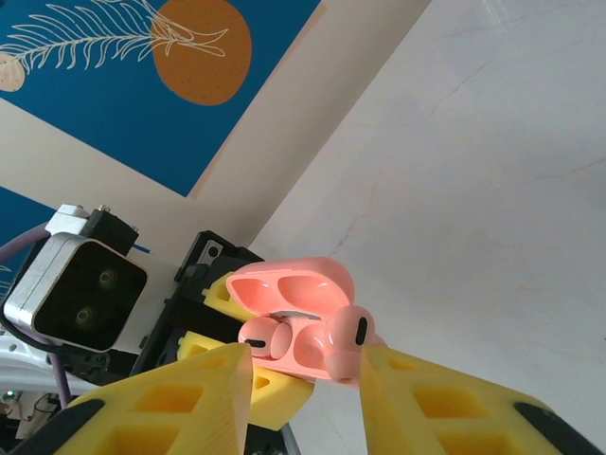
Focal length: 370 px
the earbud at x=268, y=336 width, estimated:
1.5 centimetres
